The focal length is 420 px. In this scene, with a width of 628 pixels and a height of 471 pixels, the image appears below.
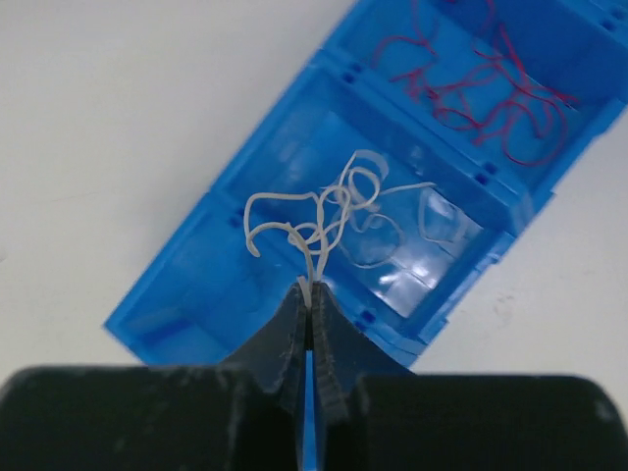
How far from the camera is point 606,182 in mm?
429

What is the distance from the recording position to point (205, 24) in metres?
0.476

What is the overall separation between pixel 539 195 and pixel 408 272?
0.142m

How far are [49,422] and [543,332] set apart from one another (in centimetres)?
48.5

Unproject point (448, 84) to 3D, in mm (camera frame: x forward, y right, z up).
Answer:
(438, 139, 157)

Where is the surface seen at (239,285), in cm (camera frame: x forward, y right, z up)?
(46.4, -8.3, -5.4)

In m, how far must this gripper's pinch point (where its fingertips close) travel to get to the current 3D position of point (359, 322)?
0.204

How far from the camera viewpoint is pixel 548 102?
428 millimetres

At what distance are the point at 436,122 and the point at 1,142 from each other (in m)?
0.495

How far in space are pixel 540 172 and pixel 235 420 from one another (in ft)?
1.467

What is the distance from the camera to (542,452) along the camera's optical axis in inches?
1.13

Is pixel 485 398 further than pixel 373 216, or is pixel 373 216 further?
pixel 373 216

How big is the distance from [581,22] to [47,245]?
0.582 meters

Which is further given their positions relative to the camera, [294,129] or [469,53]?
[469,53]

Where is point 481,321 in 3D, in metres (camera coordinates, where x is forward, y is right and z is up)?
(0.438, 0.173, -0.089)

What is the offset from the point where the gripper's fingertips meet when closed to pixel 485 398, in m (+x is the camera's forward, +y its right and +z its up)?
(-0.118, 0.016, 0.005)

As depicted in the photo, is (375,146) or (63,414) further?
(375,146)

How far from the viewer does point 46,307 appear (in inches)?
19.20

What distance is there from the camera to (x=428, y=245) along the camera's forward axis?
17.28 inches

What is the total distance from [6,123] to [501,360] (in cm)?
62.2

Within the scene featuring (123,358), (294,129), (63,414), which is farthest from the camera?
(123,358)

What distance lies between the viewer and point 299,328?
0.331ft

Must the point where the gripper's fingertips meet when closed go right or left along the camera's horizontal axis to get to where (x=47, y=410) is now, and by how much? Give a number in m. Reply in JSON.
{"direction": "left", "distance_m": 0.016}

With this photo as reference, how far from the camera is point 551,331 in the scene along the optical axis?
1.421 feet

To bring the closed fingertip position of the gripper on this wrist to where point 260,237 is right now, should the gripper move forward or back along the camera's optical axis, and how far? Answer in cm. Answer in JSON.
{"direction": "forward", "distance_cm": 20.0}

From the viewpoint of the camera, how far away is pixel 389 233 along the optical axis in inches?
17.45

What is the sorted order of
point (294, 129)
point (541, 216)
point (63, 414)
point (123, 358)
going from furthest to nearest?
point (123, 358)
point (541, 216)
point (294, 129)
point (63, 414)
